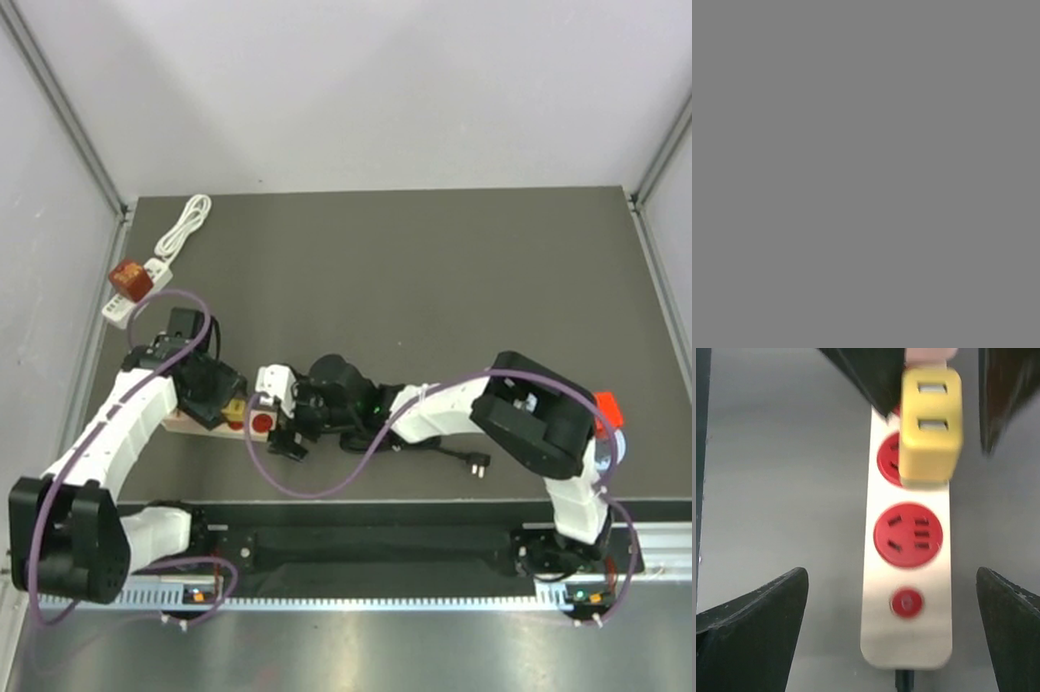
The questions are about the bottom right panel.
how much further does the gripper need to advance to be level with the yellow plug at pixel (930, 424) 3.7 centimetres
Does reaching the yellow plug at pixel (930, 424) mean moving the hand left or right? right
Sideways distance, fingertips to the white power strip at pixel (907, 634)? right by 0.8 centimetres
